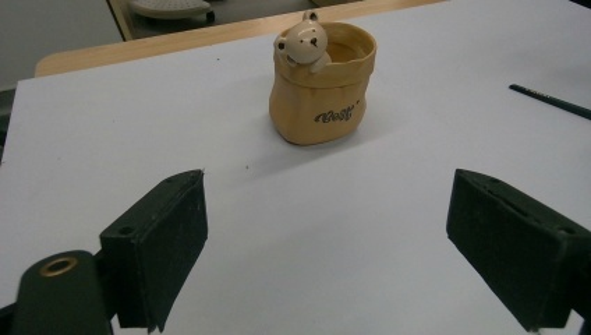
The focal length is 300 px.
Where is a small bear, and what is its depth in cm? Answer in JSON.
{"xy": [300, 45], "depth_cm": 19.1}
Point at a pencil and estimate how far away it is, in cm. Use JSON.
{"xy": [551, 101], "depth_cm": 31.5}
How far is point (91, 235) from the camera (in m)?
0.204
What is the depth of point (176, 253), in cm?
7.8
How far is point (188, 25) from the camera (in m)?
1.655
